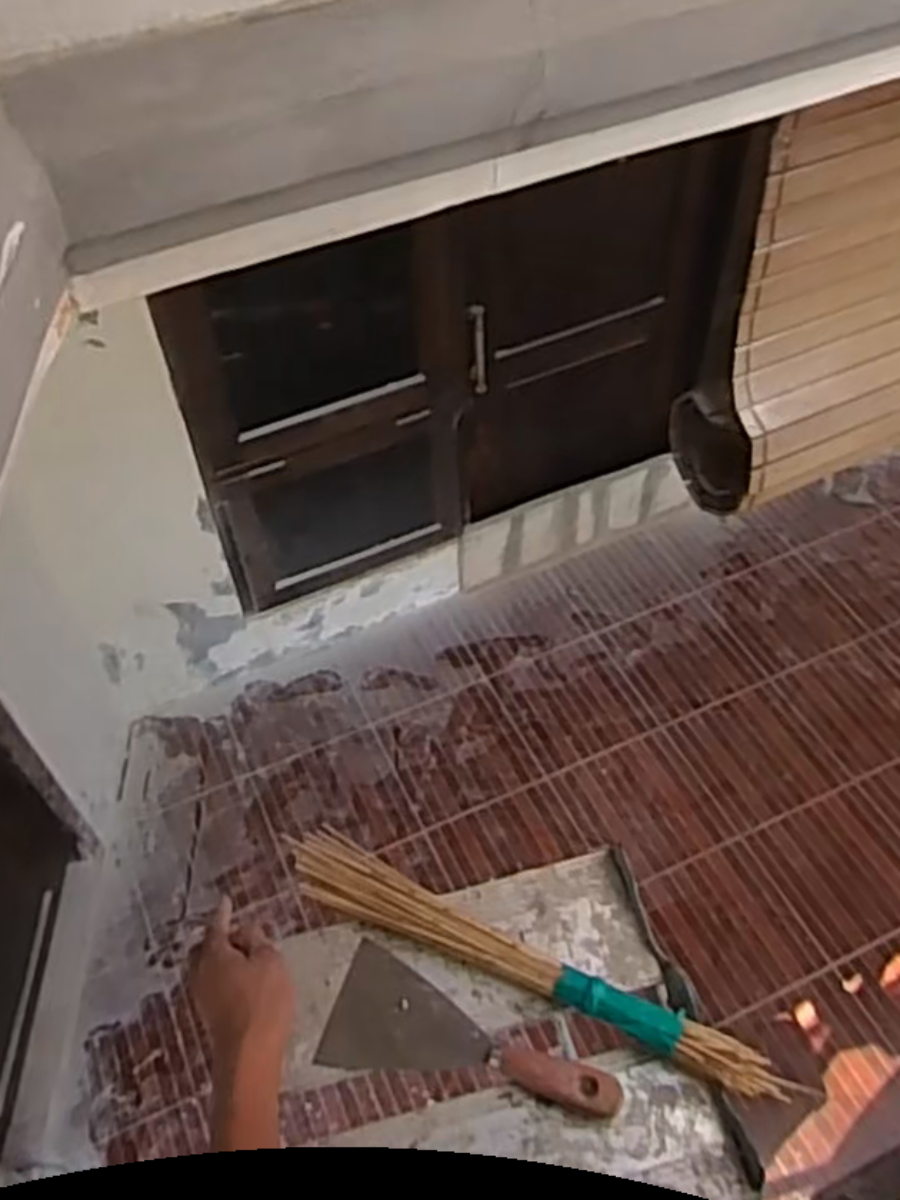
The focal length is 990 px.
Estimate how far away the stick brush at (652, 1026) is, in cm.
68.7
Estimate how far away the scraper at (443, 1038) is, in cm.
67.2
